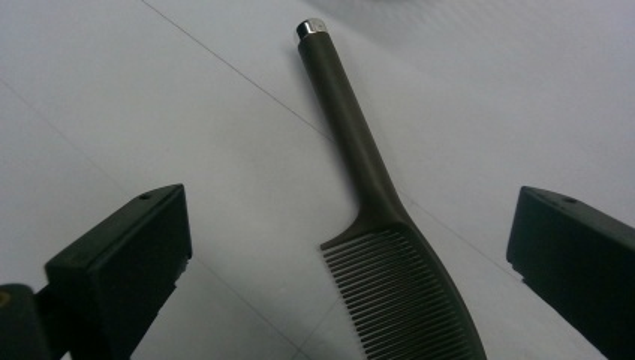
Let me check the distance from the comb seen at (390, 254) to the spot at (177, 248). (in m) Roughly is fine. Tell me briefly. The distance is about 0.10 metres.
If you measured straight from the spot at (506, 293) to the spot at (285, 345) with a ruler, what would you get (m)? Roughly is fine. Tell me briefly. 0.11 metres or so.
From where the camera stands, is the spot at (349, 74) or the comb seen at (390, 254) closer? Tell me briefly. The comb seen at (390, 254) sits closer.
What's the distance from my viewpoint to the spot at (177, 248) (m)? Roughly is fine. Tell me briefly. 0.09 metres from the camera.
